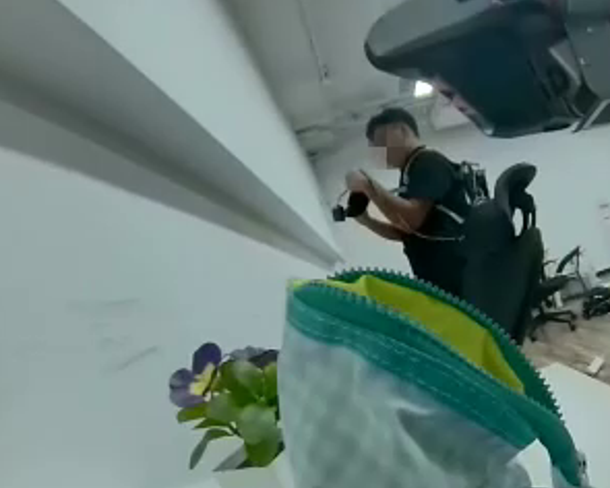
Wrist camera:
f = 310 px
Question: Estimate depth: the spot at pixel (218, 278). (Unit: m)
Answer: 1.03 m.

Question: How much distance separates the camera from the spot at pixel (584, 311)? (Unit: m)
Answer: 2.32 m.

Question: Identify the one closer to the camera: the spot at pixel (292, 69) or the spot at pixel (464, 131).
Answer: The spot at pixel (292, 69).

Question: Out of the spot at pixel (296, 75) and the spot at pixel (447, 120), which is closer in?
Answer: The spot at pixel (296, 75).

Question: I want to know how far the spot at pixel (592, 263) is from the camera. (Unit: m)
Answer: 3.45 m.

